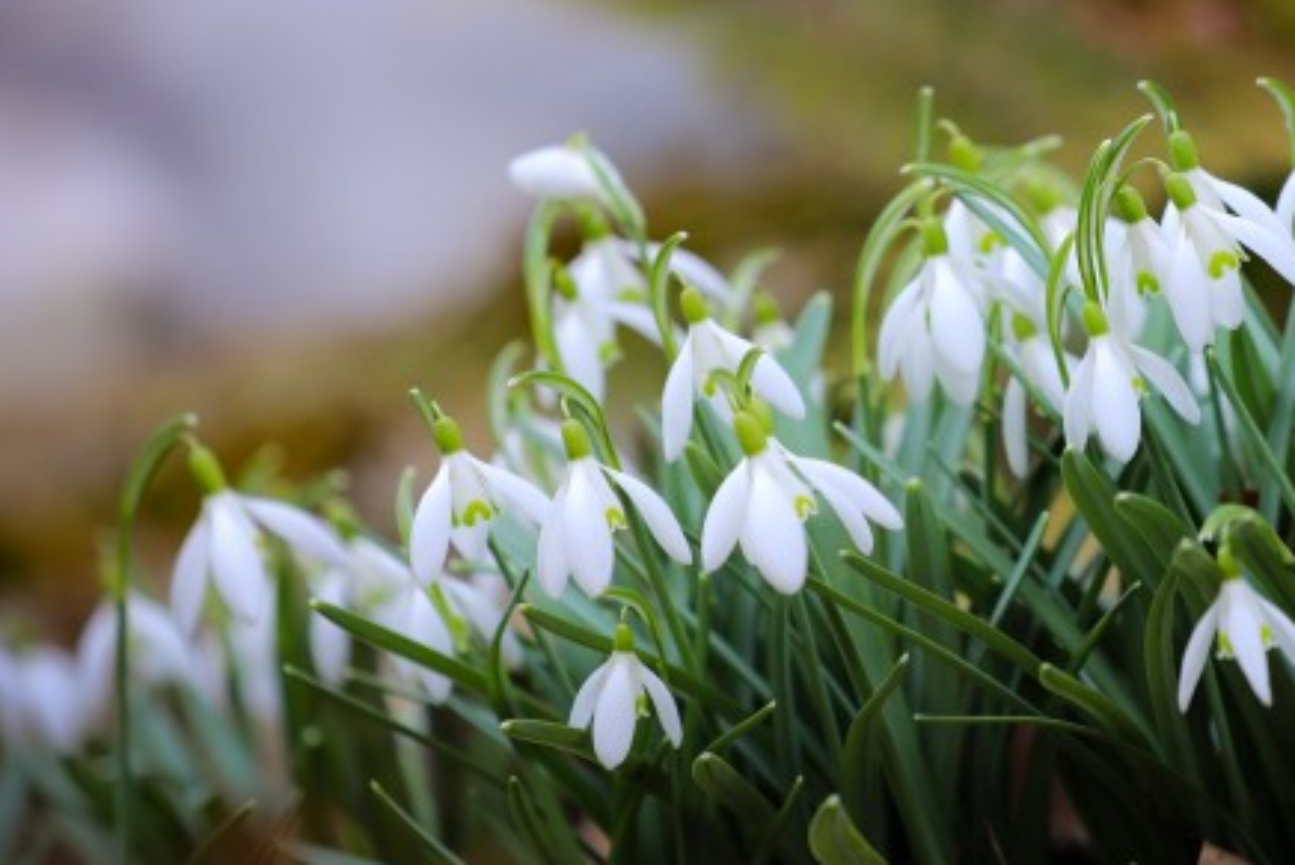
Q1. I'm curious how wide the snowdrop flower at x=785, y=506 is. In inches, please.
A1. 1in.

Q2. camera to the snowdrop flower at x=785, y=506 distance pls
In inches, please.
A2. 17in.

